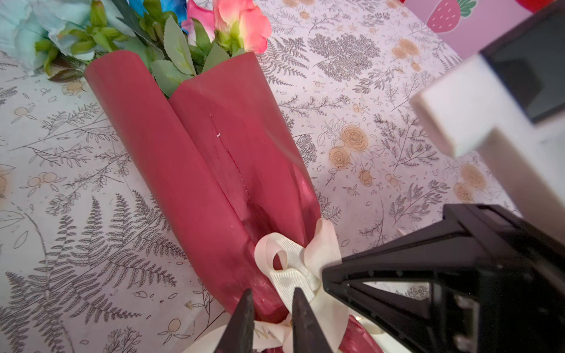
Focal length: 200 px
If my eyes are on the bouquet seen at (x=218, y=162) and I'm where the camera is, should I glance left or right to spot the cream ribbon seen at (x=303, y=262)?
Right.
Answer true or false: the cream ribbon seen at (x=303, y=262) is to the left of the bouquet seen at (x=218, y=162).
False.
